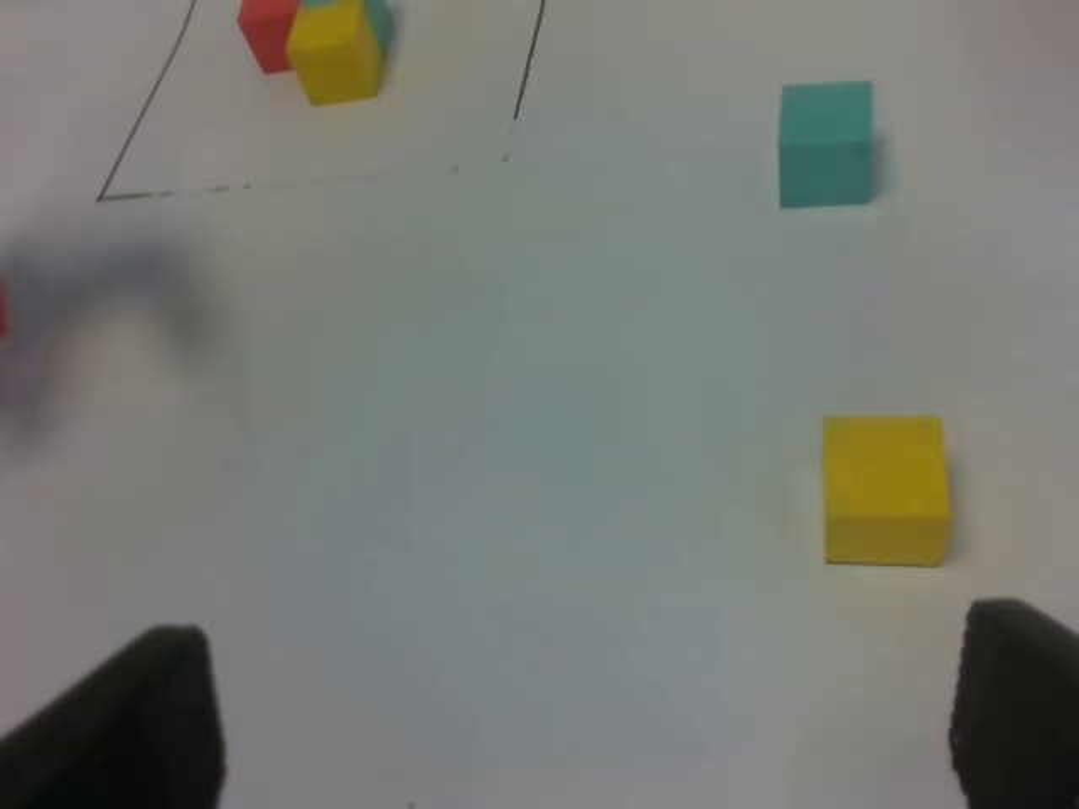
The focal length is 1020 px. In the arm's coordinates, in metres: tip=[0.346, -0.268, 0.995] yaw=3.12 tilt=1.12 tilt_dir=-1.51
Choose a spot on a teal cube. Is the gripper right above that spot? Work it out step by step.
Teal cube: pixel (826, 122)
Going straight down, the gripper lands: below the picture
Gap right in the picture ≈ 0.103 m
Gap up in the picture ≈ 0.322 m
Picture right, in the arm's axes = (cos(yaw), sin(yaw)) = (cos(3.12), sin(3.12)) = (-1.000, 0.022)
Picture up, in the arm's axes = (-sin(yaw), cos(yaw)) = (-0.022, -1.000)
Move = gap right * picture right + gap up * picture up = 0.103 * (-1.000, 0.022) + 0.322 * (-0.022, -1.000) = (-0.110, -0.320) m
Target = tip + move = (0.346, -0.268) + (-0.110, -0.320) = (0.236, -0.588) m
Distance to move = sqrt((-0.110)^2 + (-0.320)^2) = 0.338 m
Lined up (within 0.02 m)? 0.338 >= 0.02, so no
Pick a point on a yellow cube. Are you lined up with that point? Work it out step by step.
Yellow cube: pixel (885, 462)
Going straight down, the gripper lands: below the picture
Gap right in the picture ≈ 0.091 m
Gap up in the picture ≈ 0.152 m
Picture right, in the arm's axes = (cos(yaw), sin(yaw)) = (cos(3.12), sin(3.12)) = (-1.000, 0.022)
Picture up, in the arm's axes = (-sin(yaw), cos(yaw)) = (-0.022, -1.000)
Move = gap right * picture right + gap up * picture up = 0.091 * (-1.000, 0.022) + 0.152 * (-0.022, -1.000) = (-0.094, -0.150) m
Target = tip + move = (0.346, -0.268) + (-0.094, -0.150) = (0.252, -0.418) m
Distance to move = sqrt((-0.094)^2 + (-0.150)^2) = 0.177 m
Lined up (within 0.02 m)? 0.177 >= 0.02, so no
